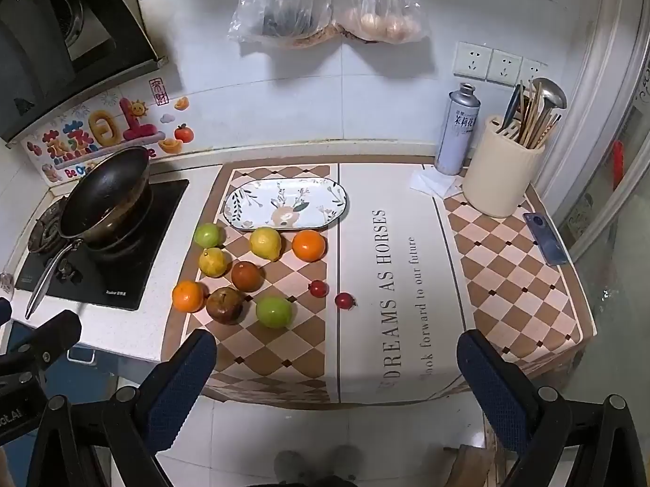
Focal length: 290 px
required jaw opening for the orange near (x=308, y=244):
6 cm
point-to-point distance the green fruit near (x=274, y=311)–the plate near (x=285, y=204):
27 cm
larger camera distance the green fruit near (x=274, y=311) or the plate:
the plate
the orange near (x=308, y=244) depth value:
53 cm
